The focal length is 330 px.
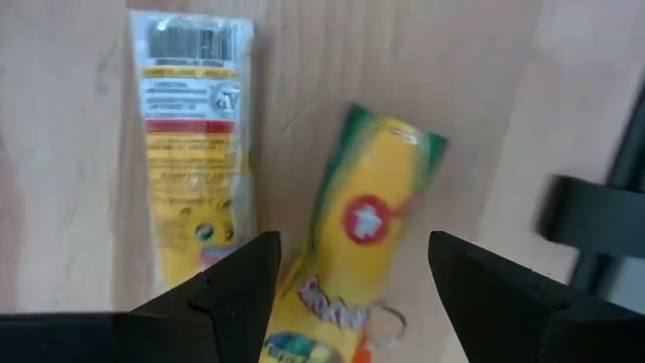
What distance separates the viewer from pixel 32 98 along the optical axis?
0.12 meters

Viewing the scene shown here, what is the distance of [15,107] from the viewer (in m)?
0.12

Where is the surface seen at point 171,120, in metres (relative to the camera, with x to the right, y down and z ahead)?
(-0.045, -0.019, 0.096)

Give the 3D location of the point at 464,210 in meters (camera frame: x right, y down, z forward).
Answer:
(0.059, 0.011, 0.140)

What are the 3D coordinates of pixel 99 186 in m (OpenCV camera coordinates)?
(-0.090, 0.000, 0.128)

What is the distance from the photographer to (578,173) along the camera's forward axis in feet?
0.45

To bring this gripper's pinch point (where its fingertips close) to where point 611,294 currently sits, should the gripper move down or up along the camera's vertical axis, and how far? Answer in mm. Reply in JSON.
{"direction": "down", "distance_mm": 31}

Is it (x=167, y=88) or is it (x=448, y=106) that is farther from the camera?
(x=448, y=106)

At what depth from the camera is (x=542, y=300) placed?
2.38 inches

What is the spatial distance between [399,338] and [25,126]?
6.95 inches

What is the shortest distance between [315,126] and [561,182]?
0.10 m

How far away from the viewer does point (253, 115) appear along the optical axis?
0.12m

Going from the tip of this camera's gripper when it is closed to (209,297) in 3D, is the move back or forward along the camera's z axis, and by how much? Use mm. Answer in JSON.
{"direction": "back", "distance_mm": 47}

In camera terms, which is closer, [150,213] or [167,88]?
[167,88]

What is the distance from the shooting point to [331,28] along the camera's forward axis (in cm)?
11.9

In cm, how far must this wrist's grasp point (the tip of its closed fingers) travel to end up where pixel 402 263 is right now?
4.3

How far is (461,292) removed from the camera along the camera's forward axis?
85 millimetres

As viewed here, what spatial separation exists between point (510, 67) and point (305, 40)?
79 millimetres

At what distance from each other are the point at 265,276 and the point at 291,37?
0.278 ft

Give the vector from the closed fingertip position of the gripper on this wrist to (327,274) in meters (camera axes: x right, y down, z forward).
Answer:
(-0.010, 0.010, -0.004)

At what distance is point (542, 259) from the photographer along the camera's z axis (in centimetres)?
14.6

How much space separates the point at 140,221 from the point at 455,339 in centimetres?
15.1

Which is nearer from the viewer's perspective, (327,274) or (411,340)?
(327,274)

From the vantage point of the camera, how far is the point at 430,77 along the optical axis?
0.416ft
